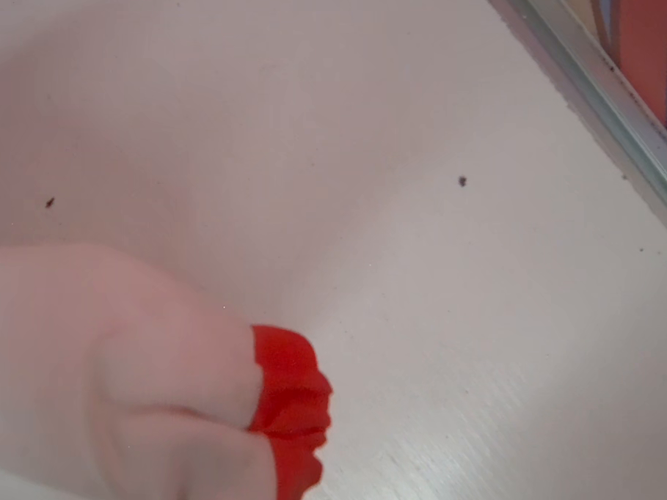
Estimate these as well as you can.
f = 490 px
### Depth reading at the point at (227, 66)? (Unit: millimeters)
About 169 millimeters from the camera.

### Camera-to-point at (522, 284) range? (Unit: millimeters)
184 millimeters from the camera.

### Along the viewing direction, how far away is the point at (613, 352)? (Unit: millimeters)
189 millimeters or so.

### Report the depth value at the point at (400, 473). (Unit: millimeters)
Approximately 172 millimeters.

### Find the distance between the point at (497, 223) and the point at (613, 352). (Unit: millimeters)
approx 60 millimeters

